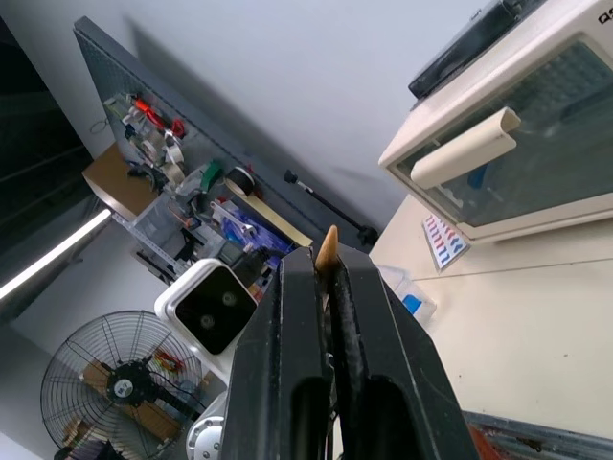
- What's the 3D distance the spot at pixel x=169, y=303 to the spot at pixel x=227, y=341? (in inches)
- Roughly 1.7 inches in a straight line.
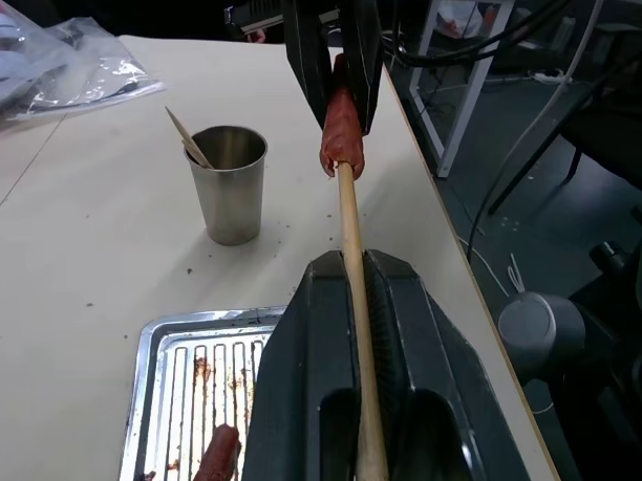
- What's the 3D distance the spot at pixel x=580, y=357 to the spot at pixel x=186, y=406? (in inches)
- Roughly 15.1 inches in a straight line.
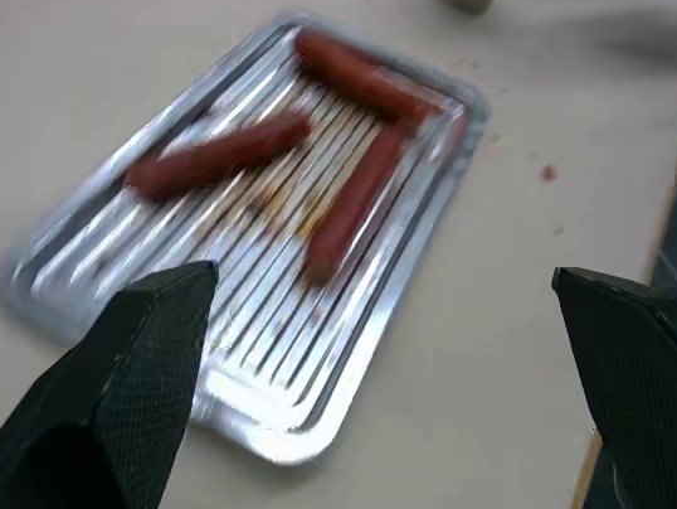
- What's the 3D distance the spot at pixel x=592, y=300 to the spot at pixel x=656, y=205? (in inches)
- Roughly 8.9 inches in a straight line.
